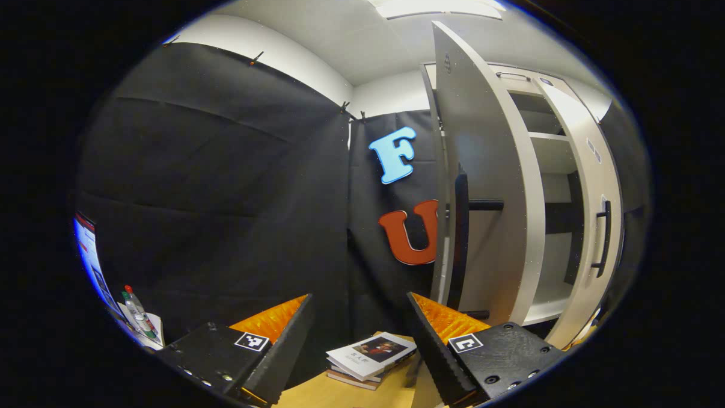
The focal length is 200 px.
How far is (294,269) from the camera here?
0.744m

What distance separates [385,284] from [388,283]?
0.86 inches

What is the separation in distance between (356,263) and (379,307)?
32.9 centimetres

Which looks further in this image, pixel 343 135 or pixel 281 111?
pixel 343 135

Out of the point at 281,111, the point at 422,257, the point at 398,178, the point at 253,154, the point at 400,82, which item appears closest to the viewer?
the point at 253,154

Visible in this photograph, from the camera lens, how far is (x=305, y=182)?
839 millimetres

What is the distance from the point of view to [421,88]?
1.620m

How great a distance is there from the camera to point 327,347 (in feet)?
2.485

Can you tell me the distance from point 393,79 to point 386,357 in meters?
2.570

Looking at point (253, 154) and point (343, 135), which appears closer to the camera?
point (253, 154)

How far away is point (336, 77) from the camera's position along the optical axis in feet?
5.664

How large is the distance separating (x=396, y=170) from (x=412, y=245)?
47.1 cm

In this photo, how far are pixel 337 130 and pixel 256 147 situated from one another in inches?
21.65

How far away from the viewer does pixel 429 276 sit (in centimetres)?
89.5

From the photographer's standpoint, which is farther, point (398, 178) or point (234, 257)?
point (398, 178)

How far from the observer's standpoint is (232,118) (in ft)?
1.693

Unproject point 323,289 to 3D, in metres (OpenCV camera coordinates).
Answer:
(-0.194, 0.471, 0.859)

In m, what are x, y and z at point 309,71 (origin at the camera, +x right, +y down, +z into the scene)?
(-0.505, -1.412, 1.355)

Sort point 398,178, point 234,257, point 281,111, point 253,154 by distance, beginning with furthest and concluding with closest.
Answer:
point 398,178
point 281,111
point 253,154
point 234,257

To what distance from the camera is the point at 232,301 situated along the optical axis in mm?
492

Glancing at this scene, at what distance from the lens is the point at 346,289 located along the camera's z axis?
0.997 m

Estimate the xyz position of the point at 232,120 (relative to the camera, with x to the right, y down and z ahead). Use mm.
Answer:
(-466, -348, 520)

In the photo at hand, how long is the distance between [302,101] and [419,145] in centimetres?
67.9
